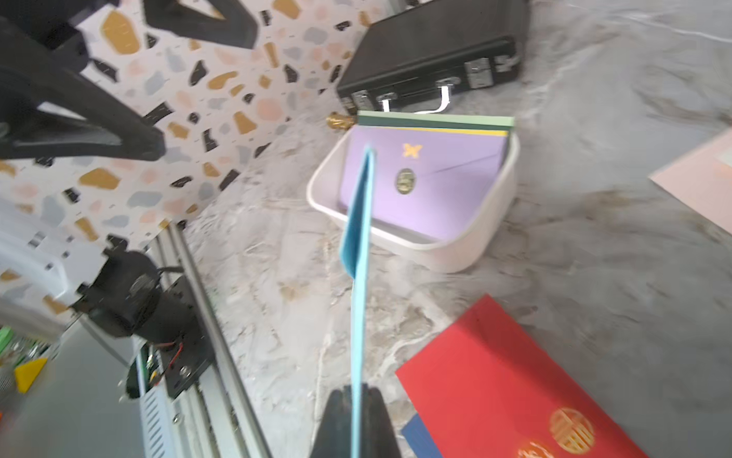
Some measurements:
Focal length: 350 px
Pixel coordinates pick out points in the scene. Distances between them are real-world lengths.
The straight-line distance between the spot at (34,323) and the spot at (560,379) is 89.2cm.
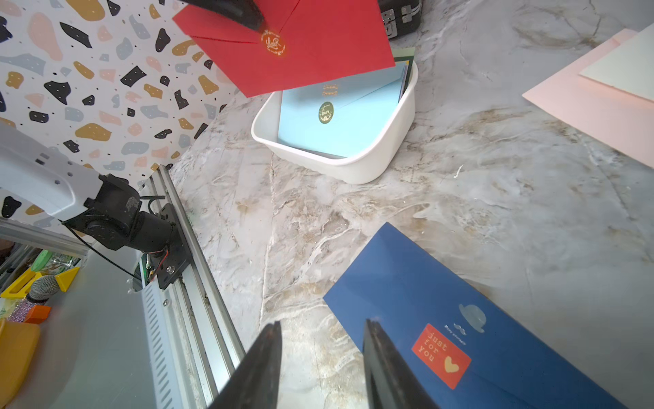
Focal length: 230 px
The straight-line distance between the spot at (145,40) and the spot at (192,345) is 64.3cm.
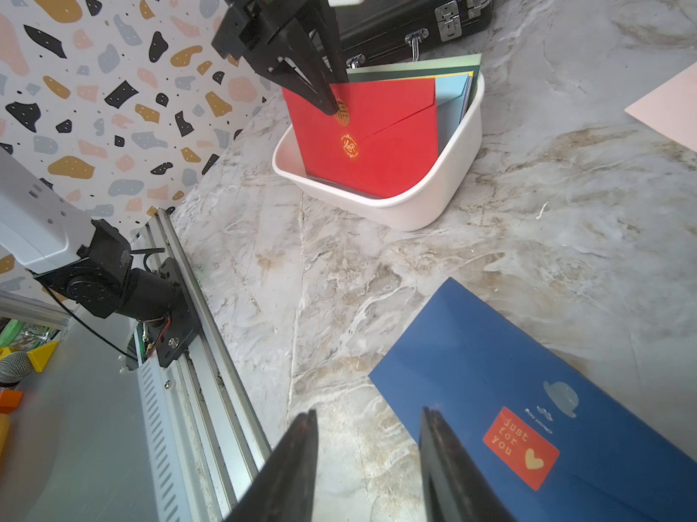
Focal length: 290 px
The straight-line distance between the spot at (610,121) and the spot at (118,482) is 62.5cm.
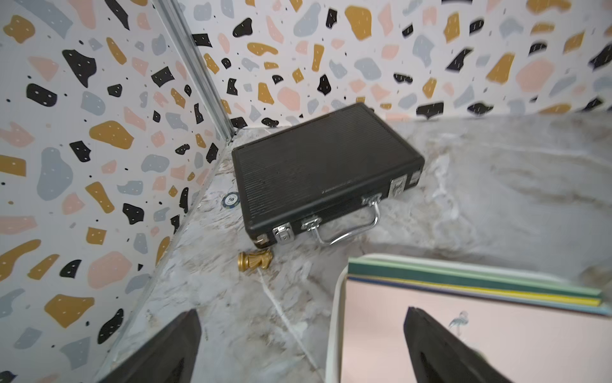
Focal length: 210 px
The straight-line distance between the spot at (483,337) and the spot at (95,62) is 60.5cm.
